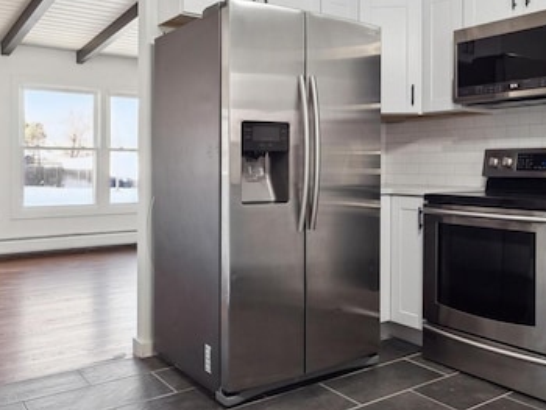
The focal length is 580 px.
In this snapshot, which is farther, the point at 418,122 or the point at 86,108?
the point at 86,108

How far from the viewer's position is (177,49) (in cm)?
290

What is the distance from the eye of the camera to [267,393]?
2.76 m

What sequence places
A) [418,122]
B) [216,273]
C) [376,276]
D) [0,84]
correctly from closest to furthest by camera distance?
1. [216,273]
2. [376,276]
3. [418,122]
4. [0,84]

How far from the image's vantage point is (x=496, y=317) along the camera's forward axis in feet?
9.14

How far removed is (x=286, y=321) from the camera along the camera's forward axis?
8.95 ft

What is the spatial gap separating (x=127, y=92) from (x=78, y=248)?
7.22ft

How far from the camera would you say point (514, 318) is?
2.72 meters

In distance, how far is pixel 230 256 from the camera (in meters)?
2.56

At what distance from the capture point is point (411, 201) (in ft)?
10.7

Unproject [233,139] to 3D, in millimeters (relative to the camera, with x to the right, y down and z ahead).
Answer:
(-172, -289, 2520)

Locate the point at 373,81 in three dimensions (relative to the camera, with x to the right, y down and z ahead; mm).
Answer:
(532, -652, 3000)

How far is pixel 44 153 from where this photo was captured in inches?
292

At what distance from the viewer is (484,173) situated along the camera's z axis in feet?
11.1

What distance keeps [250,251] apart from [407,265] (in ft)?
3.70

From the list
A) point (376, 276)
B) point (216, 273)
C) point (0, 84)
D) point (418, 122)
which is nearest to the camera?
point (216, 273)

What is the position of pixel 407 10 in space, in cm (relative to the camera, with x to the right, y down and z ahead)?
(83, -119, 344)

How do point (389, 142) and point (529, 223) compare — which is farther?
point (389, 142)

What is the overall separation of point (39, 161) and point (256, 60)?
5.61 m

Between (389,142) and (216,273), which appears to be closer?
(216,273)

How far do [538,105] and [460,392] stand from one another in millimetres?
1620

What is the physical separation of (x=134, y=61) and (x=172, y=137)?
5543 millimetres

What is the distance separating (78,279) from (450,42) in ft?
13.5
